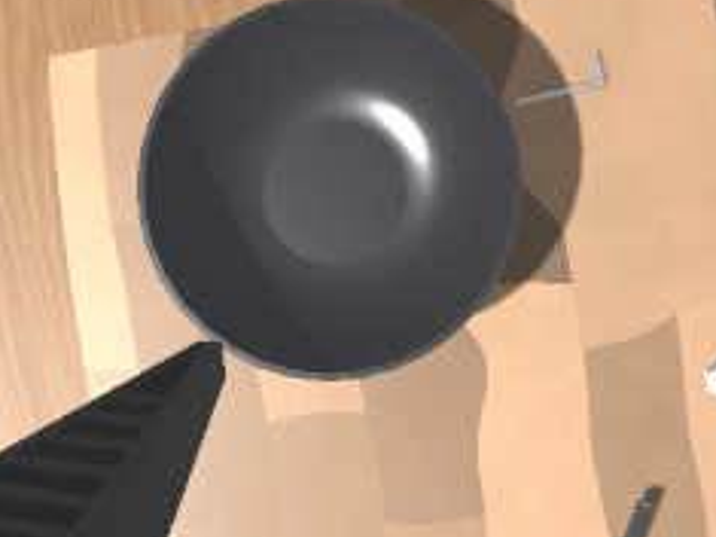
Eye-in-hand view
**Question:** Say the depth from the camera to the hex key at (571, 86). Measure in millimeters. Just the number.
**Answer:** 360

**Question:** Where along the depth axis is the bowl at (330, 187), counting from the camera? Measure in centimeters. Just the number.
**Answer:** 36.4

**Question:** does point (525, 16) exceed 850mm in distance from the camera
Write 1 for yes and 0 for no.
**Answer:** 0

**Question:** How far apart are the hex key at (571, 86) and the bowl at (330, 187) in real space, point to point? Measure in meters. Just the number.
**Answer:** 0.115

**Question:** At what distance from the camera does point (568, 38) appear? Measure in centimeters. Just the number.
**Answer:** 36.1

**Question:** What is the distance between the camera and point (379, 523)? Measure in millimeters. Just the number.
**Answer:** 369

